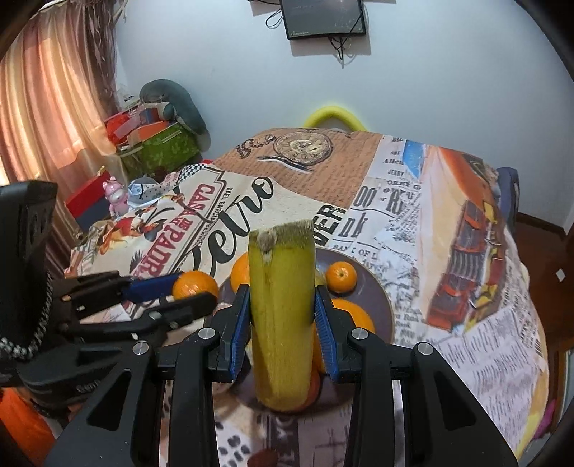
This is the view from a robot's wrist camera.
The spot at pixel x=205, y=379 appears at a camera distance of 57 mm.
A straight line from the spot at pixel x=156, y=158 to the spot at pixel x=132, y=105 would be 731 mm long.
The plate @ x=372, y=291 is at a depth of 216 mm.
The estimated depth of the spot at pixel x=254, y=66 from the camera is 990 mm.
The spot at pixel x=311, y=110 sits 1091 mm from the camera.
